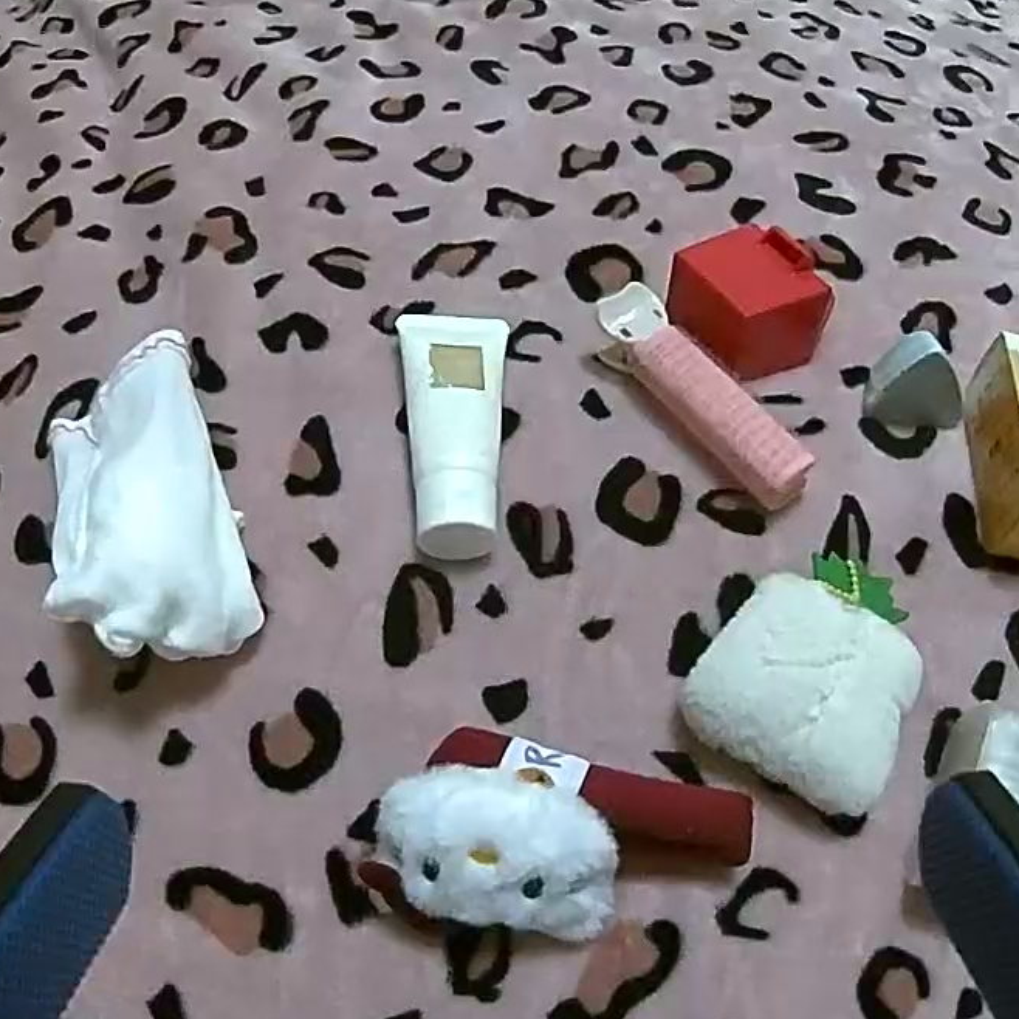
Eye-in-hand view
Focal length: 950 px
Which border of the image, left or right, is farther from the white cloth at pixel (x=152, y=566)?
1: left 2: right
2: right
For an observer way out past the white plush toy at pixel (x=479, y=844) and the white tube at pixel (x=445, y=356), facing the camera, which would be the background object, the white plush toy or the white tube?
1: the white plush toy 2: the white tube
1: the white plush toy
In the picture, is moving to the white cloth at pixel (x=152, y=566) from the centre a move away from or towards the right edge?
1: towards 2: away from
2: away from
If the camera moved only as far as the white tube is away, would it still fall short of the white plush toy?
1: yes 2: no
2: no
